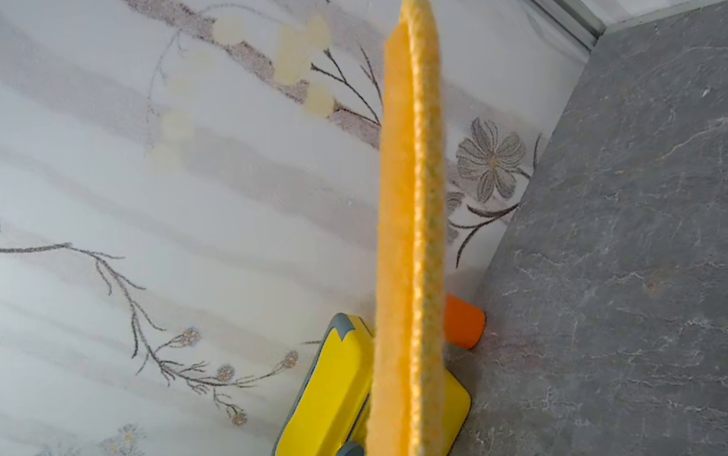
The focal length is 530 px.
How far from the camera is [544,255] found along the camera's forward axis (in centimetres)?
59.6

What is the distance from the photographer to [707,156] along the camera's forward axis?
441mm

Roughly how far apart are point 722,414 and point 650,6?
1.644 feet

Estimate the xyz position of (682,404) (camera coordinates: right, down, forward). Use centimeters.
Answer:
(23.7, 12.1, 35.5)

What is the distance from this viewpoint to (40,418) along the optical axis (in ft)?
2.199

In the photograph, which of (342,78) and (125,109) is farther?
(342,78)

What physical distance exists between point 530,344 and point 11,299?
23.02 inches

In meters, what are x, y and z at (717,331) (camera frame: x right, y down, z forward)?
(0.262, 0.070, 0.358)

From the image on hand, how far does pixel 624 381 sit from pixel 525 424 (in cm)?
12.3

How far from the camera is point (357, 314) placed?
0.749 metres

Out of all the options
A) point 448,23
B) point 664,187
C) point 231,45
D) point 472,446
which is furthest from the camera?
point 448,23

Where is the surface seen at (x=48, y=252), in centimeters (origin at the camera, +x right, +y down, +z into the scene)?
(-35.1, 3.1, 64.9)

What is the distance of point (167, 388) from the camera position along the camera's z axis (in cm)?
70.3

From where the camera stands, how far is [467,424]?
0.592 meters

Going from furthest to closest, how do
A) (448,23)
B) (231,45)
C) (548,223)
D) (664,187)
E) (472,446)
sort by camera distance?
1. (448,23)
2. (231,45)
3. (548,223)
4. (472,446)
5. (664,187)

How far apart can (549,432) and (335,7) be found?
1.700ft

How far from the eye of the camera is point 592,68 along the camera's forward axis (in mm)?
677

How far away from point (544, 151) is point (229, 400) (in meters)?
0.525

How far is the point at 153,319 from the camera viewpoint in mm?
687

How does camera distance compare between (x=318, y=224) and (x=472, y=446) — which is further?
(x=318, y=224)

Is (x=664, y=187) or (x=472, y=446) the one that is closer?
(x=664, y=187)

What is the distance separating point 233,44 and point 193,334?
33.2 cm

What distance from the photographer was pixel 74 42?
2.061ft
